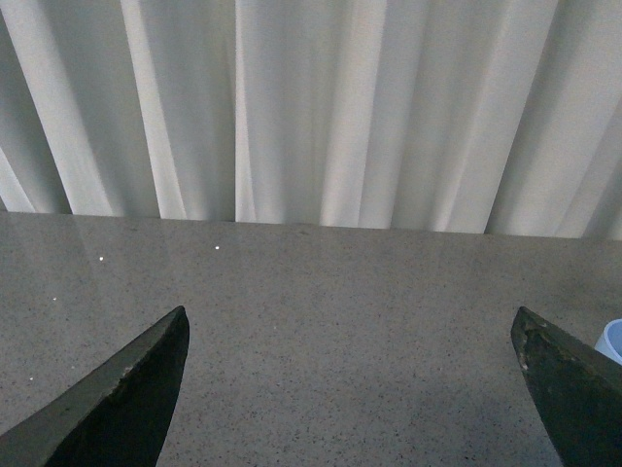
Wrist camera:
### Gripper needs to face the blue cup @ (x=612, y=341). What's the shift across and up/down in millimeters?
right: 267 / down: 186

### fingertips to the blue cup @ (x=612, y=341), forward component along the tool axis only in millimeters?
179

